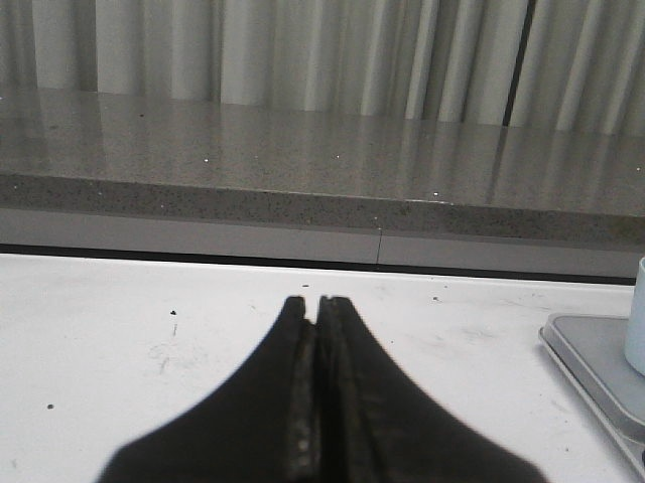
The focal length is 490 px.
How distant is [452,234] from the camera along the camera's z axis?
0.600 meters

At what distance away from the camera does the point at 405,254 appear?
61.1 cm

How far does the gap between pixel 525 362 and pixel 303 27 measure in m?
0.881

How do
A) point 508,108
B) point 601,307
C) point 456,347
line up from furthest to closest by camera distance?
point 508,108 > point 601,307 > point 456,347

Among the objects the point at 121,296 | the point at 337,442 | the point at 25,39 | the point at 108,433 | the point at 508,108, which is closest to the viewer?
the point at 337,442

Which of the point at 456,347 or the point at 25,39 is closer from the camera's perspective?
the point at 456,347

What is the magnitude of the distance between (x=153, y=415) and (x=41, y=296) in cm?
21.7

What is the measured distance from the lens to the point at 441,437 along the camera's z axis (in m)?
0.066

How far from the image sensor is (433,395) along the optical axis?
402mm

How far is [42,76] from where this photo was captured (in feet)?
3.526

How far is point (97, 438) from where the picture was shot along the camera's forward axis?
333 mm

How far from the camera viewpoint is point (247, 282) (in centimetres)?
55.5

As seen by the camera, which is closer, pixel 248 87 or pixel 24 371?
pixel 24 371

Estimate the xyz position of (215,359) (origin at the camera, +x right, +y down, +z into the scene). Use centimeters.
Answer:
(-9.2, 12.0, 42.2)

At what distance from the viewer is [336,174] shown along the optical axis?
0.656 meters

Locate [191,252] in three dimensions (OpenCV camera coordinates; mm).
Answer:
(-158, 40, 595)

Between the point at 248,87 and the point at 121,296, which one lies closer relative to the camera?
the point at 121,296

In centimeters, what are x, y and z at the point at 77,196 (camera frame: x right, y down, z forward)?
(-27.6, -2.5, 55.7)

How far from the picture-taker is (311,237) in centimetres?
59.4

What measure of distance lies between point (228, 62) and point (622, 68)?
91.5 cm

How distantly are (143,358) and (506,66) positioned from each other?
3.410ft

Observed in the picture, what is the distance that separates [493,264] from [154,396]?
429 mm

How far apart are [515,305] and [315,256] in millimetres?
235
